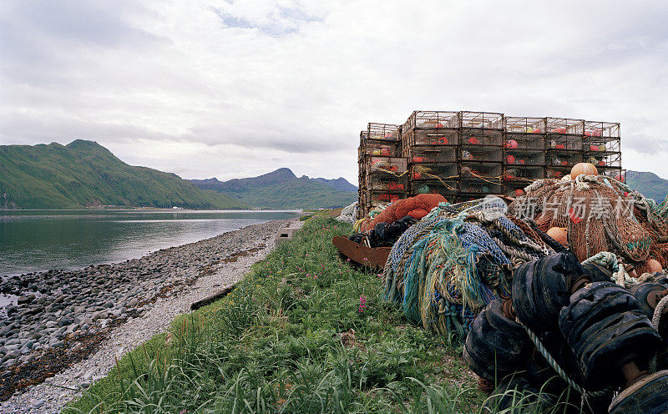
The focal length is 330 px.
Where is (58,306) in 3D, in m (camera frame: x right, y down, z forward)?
(-11.77, 4.27, 13.92)

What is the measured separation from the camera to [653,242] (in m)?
5.64

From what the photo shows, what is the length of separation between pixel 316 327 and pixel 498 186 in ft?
64.1

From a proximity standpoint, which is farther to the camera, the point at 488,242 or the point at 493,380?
the point at 488,242

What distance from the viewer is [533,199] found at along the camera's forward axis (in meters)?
7.16

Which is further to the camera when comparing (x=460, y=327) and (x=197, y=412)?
(x=460, y=327)

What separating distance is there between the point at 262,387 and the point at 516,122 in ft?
80.8

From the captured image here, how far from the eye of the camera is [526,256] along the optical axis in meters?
4.25

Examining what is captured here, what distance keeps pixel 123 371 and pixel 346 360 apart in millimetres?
4250

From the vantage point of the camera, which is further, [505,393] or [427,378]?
[427,378]

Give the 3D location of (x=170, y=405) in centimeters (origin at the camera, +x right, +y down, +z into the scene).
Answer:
(-145, 177, 290)

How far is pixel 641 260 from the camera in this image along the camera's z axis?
5195mm

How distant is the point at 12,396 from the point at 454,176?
65.1 feet

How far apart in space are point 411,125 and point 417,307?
17.2 meters

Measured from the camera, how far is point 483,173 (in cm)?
2073

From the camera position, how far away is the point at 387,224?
26.5ft

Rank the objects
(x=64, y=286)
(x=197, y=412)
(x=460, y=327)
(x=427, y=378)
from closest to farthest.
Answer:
(x=197, y=412)
(x=427, y=378)
(x=460, y=327)
(x=64, y=286)

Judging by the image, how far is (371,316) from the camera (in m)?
4.84

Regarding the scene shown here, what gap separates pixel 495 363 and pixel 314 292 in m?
3.59

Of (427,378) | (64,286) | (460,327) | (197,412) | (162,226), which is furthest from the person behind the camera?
(162,226)

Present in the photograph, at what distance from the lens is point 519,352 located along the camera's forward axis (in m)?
2.43

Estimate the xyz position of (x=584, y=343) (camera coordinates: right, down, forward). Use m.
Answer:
(1.44, 0.79, 1.88)

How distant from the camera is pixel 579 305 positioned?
1964 millimetres
